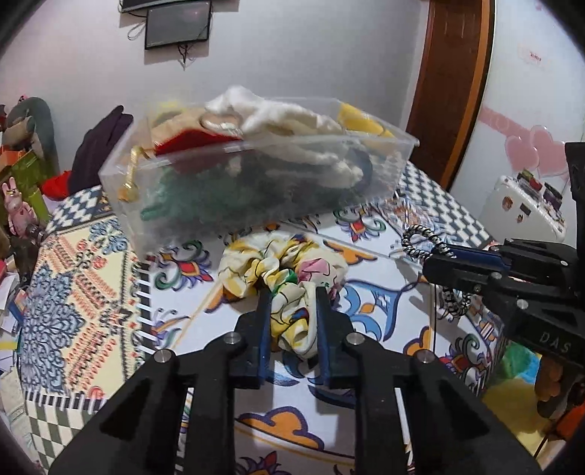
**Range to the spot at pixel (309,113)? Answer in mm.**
140 mm

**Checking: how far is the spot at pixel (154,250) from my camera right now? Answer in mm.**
155 mm

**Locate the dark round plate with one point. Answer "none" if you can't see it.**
none

